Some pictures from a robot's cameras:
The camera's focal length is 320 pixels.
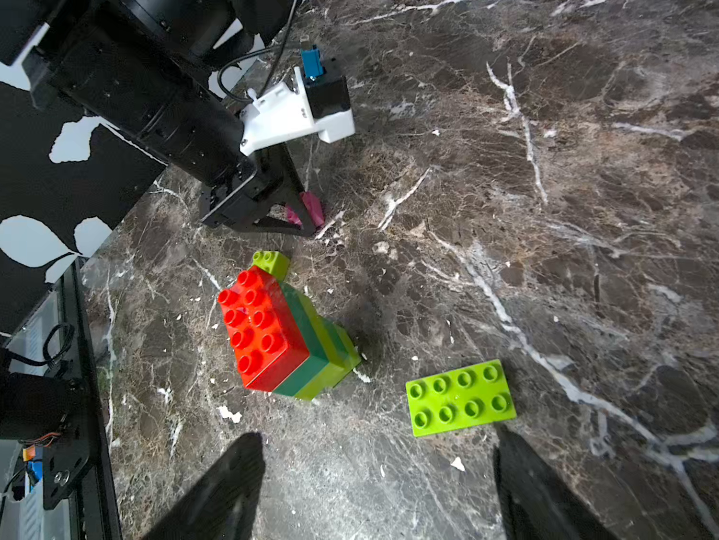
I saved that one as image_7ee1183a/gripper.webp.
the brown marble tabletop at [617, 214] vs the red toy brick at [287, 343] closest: The red toy brick
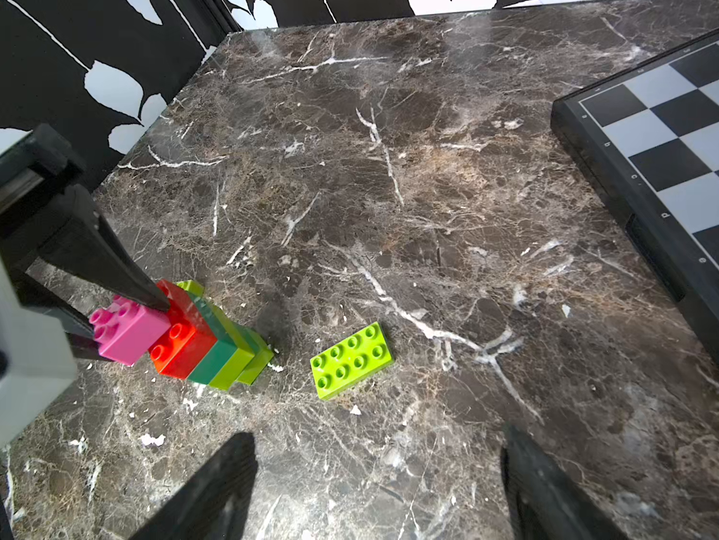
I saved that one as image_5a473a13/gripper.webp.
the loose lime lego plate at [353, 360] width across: 1.3 inches
